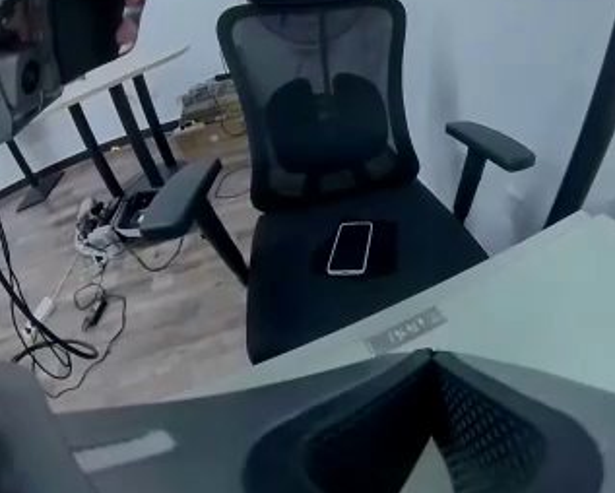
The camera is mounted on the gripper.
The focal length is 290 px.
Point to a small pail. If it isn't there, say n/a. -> n/a
